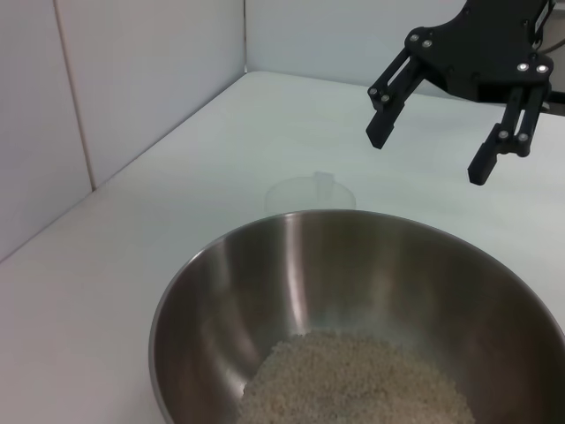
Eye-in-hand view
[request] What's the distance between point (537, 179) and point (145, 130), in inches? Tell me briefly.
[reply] The Euclidean distance from point (537, 179) to point (145, 130) measures 17.4 inches.
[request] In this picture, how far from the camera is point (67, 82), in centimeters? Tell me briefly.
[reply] Measured from the camera, point (67, 82) is 49.2 centimeters away.
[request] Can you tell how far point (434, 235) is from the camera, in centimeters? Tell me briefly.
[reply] The estimated depth of point (434, 235) from the camera is 36.3 centimeters.
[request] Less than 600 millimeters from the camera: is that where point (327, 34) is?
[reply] No
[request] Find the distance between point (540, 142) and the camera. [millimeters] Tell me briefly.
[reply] Looking through the camera, point (540, 142) is about 664 millimeters away.
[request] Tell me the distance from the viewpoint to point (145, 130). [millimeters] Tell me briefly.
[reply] From the lens, point (145, 130) is about 630 millimeters away.
